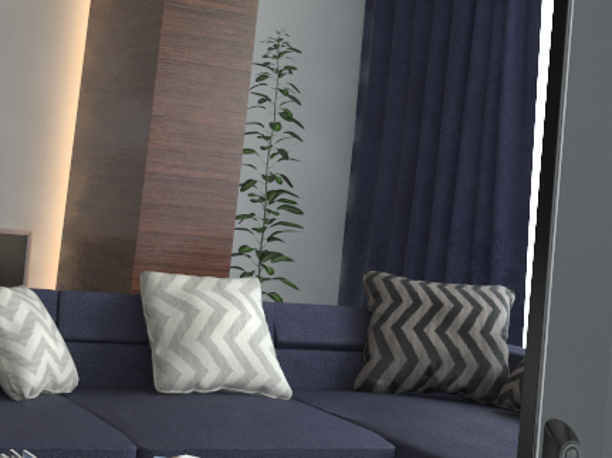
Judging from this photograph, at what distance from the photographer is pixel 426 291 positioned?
15.9 ft

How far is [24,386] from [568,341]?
308cm

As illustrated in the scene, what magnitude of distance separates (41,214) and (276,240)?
1212 mm

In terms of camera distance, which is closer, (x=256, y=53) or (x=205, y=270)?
(x=205, y=270)

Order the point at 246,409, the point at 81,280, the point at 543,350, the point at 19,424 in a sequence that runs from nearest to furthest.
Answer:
the point at 543,350 → the point at 19,424 → the point at 246,409 → the point at 81,280

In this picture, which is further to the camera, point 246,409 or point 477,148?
point 477,148

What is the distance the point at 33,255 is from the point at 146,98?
1.35 metres

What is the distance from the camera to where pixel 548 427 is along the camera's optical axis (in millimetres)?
932

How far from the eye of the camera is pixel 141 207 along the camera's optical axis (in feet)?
17.8

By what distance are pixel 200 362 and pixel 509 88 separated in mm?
2352

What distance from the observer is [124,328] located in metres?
4.40

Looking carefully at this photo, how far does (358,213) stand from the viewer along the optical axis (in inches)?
275

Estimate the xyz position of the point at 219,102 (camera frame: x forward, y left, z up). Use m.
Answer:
(5.58, 0.39, 0.56)

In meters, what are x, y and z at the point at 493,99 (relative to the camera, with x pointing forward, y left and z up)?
(5.99, -0.90, 0.62)

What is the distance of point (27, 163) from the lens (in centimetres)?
637

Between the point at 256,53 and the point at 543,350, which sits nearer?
the point at 543,350

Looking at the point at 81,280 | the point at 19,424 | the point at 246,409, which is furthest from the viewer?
the point at 81,280

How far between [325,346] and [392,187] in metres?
2.08

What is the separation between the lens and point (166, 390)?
418cm

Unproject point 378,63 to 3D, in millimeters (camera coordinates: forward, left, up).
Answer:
(6905, -402, 919)

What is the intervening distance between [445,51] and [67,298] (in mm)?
2810

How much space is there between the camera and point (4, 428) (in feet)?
11.3

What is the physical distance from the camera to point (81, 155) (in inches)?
244
